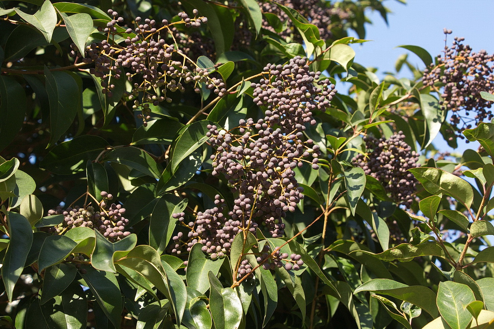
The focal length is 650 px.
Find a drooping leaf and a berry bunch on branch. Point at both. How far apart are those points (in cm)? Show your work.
Drooping leaf: pixel (409, 252), depth ~ 64.4 cm
Berry bunch on branch: pixel (262, 164), depth ~ 59.6 cm
Offset across the image ~ 17.1 cm
Depth offset = 64.4 - 59.6 = 4.8 cm
Straight-line distance = sqrt(offset across the image**2 + depth offset**2) = sqrt(17.1**2 + 4.8**2) = 17.8 cm
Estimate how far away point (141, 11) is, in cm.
80.8
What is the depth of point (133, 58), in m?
0.632
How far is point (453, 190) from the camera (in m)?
0.647
